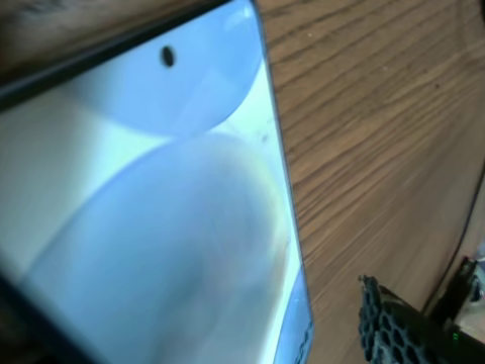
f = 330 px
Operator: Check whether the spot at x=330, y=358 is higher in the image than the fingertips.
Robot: No
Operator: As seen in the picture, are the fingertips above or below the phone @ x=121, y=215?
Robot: Below
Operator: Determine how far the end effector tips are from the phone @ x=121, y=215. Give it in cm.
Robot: Roughly 4.7 cm
